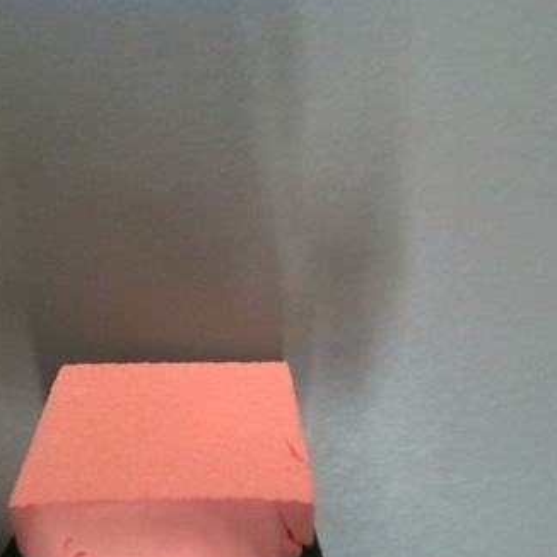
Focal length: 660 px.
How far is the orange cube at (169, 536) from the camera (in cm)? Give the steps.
Real span ≈ 5.5 cm
Edge pixels: (16, 536), (311, 536)
Span in pixels = 311 − 16 = 295 px
Distance = focal length × real span ÷ span in pixels = 660 × 5.5 ÷ 295 = 12.3 cm
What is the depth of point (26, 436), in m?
0.19
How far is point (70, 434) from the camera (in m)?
0.14
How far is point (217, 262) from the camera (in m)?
0.17
